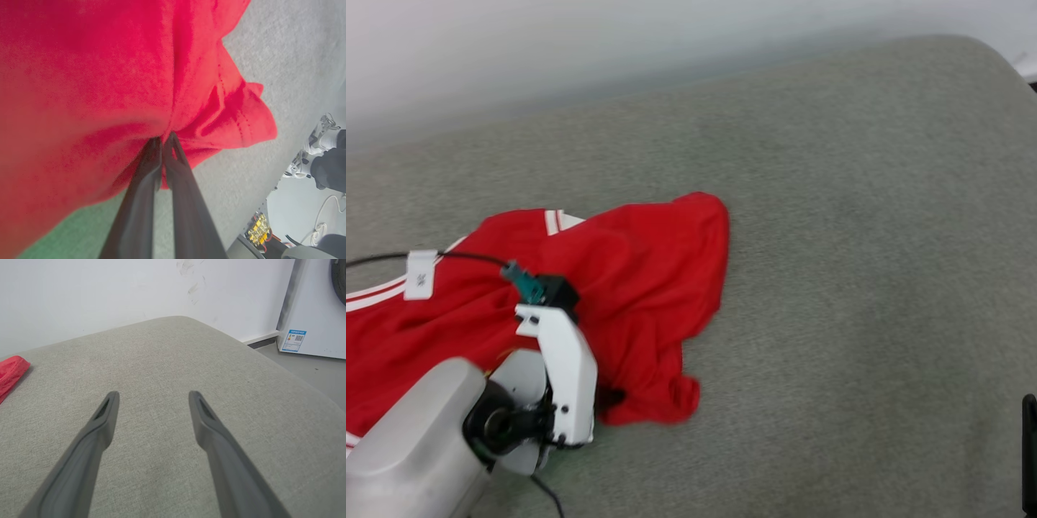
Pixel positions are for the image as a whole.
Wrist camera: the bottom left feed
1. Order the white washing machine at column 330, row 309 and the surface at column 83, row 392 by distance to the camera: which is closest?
The surface at column 83, row 392.
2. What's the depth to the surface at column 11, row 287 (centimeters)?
44.6 cm.
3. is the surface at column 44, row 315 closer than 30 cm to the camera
No.
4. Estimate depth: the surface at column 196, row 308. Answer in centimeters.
72.1 cm.
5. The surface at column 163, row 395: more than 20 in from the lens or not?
No.
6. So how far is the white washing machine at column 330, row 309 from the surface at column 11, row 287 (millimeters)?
1126 mm.
